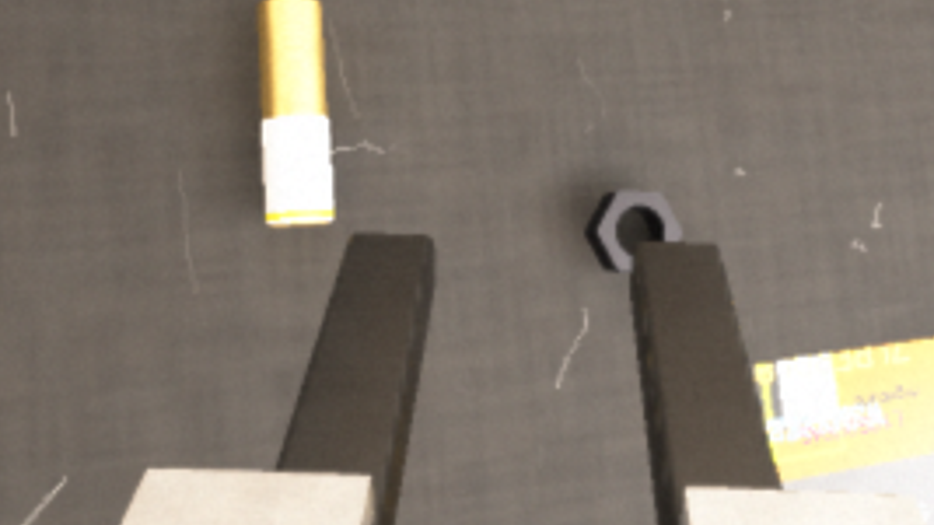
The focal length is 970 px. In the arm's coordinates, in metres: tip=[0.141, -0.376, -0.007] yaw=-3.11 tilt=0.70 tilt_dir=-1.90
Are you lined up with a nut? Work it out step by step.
Nut: at (645, 211)
Where the gripper would land if it went straight down: (436, 263)
Error right in the picture ~ 0.050 m
Error up in the picture ~ 0.014 m
Picture right, in the arm's axes = (cos(yaw), sin(yaw)) = (cos(-3.11), sin(-3.11)) = (-1.000, -0.032)
Picture up, in the arm's axes = (-sin(yaw), cos(yaw)) = (0.032, -1.000)
Move = error right * picture right + error up * picture up = 0.050 * (-1.000, -0.032) + 0.014 * (0.032, -1.000) = (-0.050, -0.016) m
Target = tip + move = (0.141, -0.376) + (-0.050, -0.016) = (0.091, -0.392) m
Length of the move = sqrt((-0.050)**2 + (-0.016)**2) = 0.052 m
Lined up (within 0.02 m)? 0.052 >= 0.02, so no
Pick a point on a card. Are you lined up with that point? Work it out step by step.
Card: at (900, 432)
Where the gripper would land if it went straight down: (436, 263)
Error right in the picture ~ 0.125 m
Error up in the picture ~ -0.040 m
Picture right, in the arm's axes = (cos(yaw), sin(yaw)) = (cos(-3.11), sin(-3.11)) = (-1.000, -0.032)
Picture up, in the arm's axes = (-sin(yaw), cos(yaw)) = (0.032, -1.000)
Move = error right * picture right + error up * picture up = 0.125 * (-1.000, -0.032) + (-0.040) * (0.032, -1.000) = (-0.126, 0.036) m
Target = tip + move = (0.141, -0.376) + (-0.126, 0.036) = (0.015, -0.340) m
Length of the move = sqrt((-0.126)**2 + 0.036**2) = 0.131 m
Lined up (within 0.02 m)? 0.131 >= 0.02, so no
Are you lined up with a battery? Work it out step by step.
Battery: at (295, 110)
Where the gripper would land if it went straight down: (436, 263)
Error right in the picture ~ -0.036 m
Error up in the picture ~ 0.032 m
Picture right, in the arm's axes = (cos(yaw), sin(yaw)) = (cos(-3.11), sin(-3.11)) = (-1.000, -0.032)
Picture up, in the arm's axes = (-sin(yaw), cos(yaw)) = (0.032, -1.000)
Move = error right * picture right + error up * picture up = -0.036 * (-1.000, -0.032) + 0.032 * (0.032, -1.000) = (0.037, -0.031) m
Target = tip + move = (0.141, -0.376) + (0.037, -0.031) = (0.178, -0.407) m
Length of the move = sqrt(0.037**2 + (-0.031)**2) = 0.048 m
Lined up (within 0.02 m)? 0.048 >= 0.02, so no
